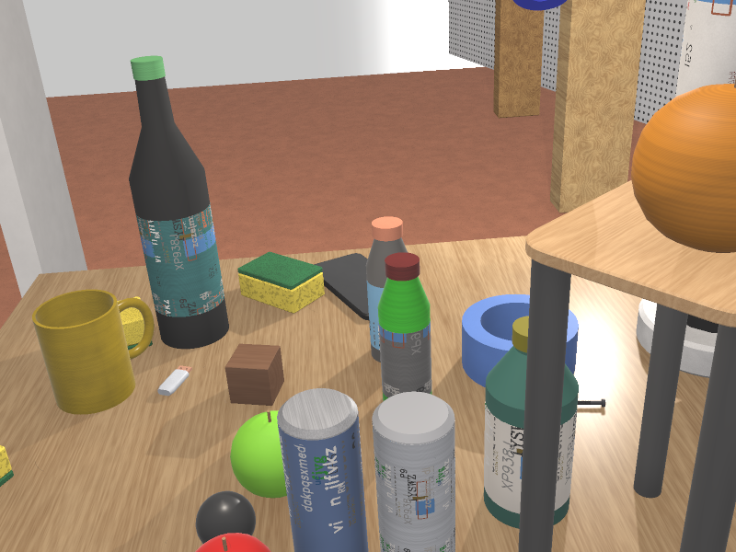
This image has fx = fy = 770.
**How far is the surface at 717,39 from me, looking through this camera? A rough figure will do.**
Approximately 393 millimeters.

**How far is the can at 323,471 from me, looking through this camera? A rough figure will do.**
Approximately 494 millimeters.

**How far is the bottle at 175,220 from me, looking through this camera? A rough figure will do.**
Approximately 771 millimeters.

